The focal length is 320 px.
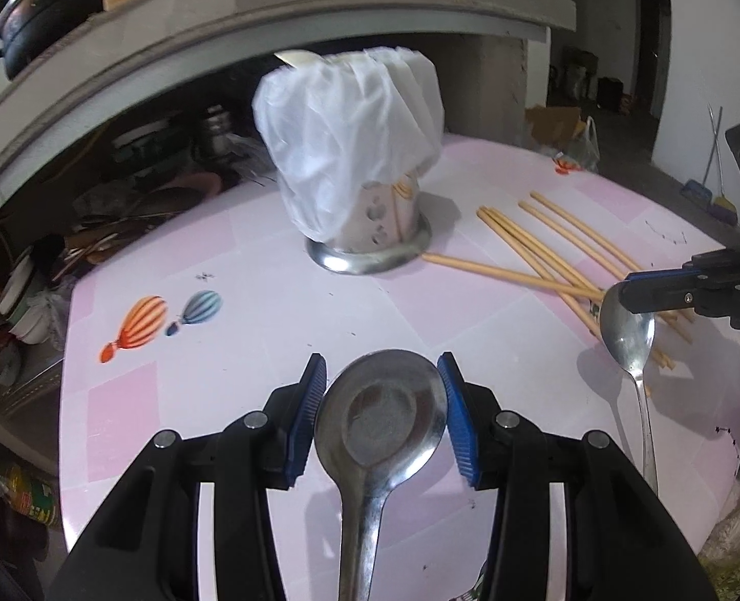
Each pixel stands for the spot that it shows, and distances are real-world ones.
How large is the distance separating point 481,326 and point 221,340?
198 millimetres

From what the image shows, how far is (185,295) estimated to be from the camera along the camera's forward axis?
26.8 cm

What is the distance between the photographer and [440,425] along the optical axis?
0.105 m

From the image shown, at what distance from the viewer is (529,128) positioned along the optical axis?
595mm

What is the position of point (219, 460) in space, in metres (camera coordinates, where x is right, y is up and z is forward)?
(-0.037, -0.040, 0.063)

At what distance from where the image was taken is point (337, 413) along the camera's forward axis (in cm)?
10.7

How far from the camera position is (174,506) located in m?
0.049

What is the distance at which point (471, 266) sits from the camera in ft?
0.813

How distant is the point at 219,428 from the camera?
18.0 centimetres

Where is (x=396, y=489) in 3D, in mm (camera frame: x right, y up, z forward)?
(13, -103, 148)

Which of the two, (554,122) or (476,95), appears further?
(554,122)

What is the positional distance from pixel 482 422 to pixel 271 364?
0.549ft

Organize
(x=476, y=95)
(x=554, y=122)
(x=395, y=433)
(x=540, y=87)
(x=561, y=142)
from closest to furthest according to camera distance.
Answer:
1. (x=395, y=433)
2. (x=476, y=95)
3. (x=554, y=122)
4. (x=561, y=142)
5. (x=540, y=87)

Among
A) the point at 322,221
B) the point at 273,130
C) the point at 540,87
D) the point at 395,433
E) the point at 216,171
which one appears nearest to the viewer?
the point at 395,433

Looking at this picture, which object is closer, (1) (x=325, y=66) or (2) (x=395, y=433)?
(2) (x=395, y=433)

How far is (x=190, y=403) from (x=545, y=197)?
0.411 meters

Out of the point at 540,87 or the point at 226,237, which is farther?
the point at 540,87

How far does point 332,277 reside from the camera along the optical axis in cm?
26.4

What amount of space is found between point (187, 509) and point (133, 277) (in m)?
0.335

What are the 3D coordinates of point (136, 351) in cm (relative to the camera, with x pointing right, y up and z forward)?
(-21.3, -4.9, 22.7)

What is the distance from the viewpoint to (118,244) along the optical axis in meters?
0.378

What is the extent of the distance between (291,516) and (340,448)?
0.088m

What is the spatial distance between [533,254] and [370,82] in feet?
0.668
